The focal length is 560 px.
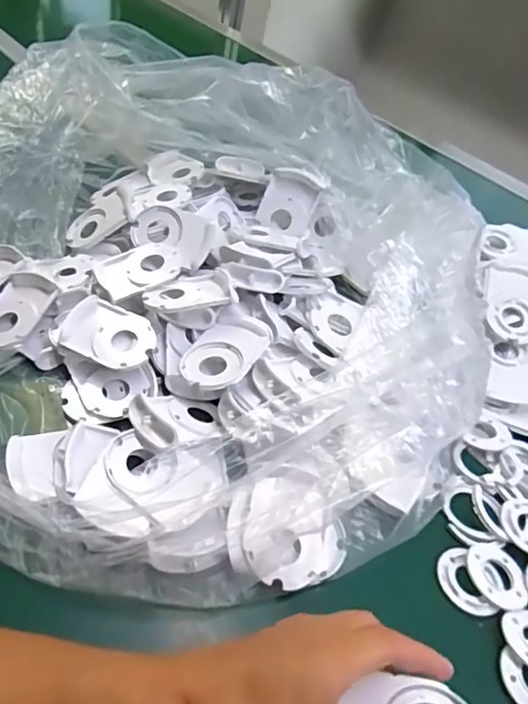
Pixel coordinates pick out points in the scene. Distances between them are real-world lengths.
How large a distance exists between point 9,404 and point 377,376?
0.30 metres

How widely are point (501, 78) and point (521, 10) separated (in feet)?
0.87

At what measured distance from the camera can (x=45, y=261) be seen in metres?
0.55

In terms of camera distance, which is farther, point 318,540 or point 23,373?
point 23,373

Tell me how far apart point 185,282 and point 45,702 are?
1.122 ft

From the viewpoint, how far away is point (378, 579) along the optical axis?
0.45 metres

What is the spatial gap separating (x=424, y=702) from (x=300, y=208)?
1.499 ft

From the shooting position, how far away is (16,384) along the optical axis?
46.9cm

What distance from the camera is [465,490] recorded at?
48.4 centimetres

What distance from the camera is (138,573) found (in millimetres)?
390

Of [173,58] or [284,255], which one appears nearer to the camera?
[284,255]

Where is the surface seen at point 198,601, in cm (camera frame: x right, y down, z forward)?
(-4.6, 16.2, 38.1)

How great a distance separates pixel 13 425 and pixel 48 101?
372 mm

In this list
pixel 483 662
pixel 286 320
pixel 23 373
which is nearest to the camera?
pixel 483 662

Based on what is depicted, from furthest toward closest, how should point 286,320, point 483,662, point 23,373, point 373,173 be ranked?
point 373,173 > point 286,320 > point 23,373 > point 483,662

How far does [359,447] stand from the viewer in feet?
1.33

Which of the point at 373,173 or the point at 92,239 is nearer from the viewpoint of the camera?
the point at 92,239

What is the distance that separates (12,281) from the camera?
1.646ft

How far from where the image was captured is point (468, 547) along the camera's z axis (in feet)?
1.47

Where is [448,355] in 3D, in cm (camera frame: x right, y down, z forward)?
(12.8, 0.0, 42.9)

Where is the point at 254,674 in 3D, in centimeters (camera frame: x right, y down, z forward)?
(-0.8, 15.9, 29.5)

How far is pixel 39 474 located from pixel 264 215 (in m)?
0.38

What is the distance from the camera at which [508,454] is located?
20.21 inches
